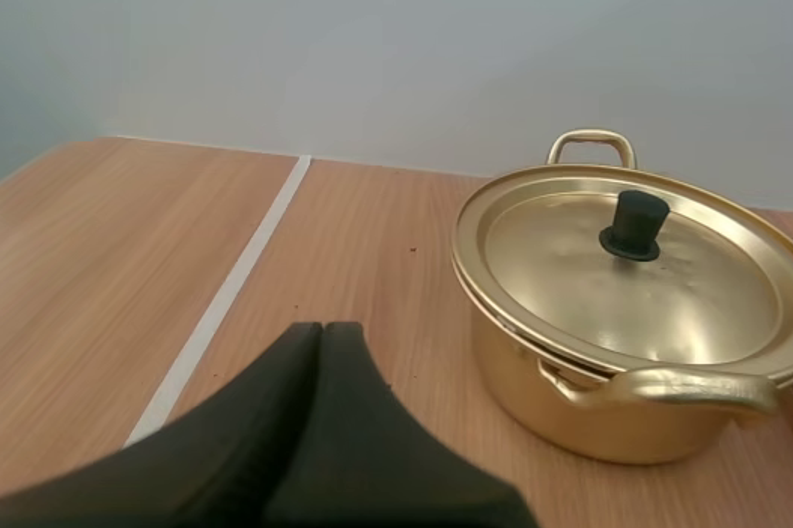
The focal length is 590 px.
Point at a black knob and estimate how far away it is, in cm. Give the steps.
Pixel: (634, 224)
Endpoints: (624, 257), (646, 193)
Size in pixels = √((646 − 624)² + (257 − 193)²) = 68 px
Real size ≈ 3.1 cm
Depth = focal length × real size / size in pixels = 590 × 3.1 / 68 = 26.9 cm
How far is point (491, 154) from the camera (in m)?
0.485
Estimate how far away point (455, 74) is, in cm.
45.4
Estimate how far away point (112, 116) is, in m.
0.520
